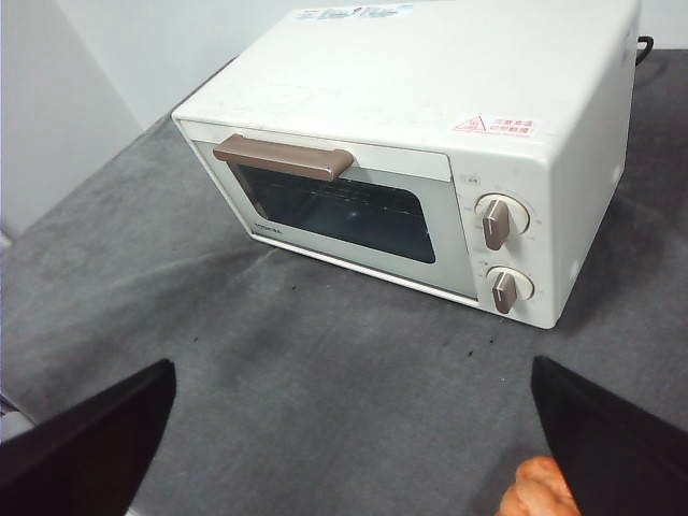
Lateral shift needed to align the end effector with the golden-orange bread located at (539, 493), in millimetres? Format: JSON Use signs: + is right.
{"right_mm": 119}
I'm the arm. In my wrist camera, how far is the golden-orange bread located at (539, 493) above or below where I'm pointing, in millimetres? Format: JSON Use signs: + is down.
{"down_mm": 183}
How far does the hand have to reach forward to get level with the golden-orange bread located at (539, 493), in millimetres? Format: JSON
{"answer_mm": 131}
